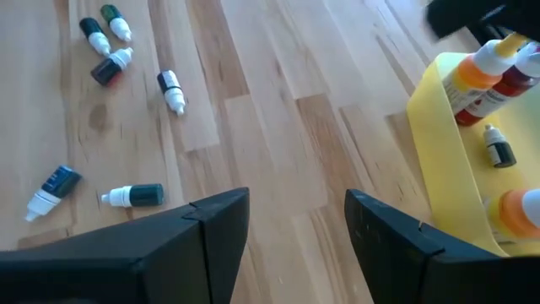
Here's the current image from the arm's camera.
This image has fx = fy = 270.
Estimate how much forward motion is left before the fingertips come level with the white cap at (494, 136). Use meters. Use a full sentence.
The approach depth from the fingertips to the white cap at (494, 136) is about 0.180 m.
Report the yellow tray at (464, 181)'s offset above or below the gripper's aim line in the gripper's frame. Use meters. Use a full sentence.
The TCP, moving up or down in gripper coordinates to center on the yellow tray at (464, 181), needs to go 0.044 m down.
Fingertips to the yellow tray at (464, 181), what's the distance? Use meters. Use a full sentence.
Distance from the claw tips to the yellow tray is estimated at 0.182 m.
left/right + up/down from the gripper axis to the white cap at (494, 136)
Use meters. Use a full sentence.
To center the white cap at (494, 136) on the tool axis, the gripper moves 0.220 m to the right and 0.029 m down.
